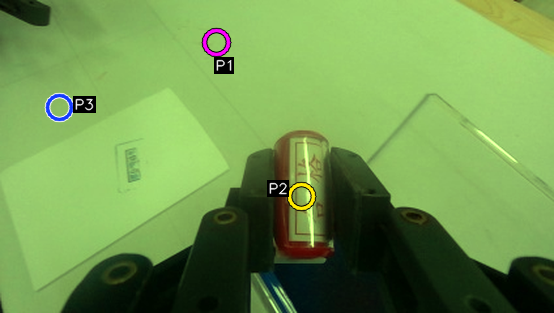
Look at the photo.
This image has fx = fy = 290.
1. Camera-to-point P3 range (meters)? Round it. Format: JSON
{"value_m": 0.25}
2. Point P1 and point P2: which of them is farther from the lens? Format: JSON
{"value": "point P1"}
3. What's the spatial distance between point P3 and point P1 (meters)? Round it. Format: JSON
{"value_m": 0.16}
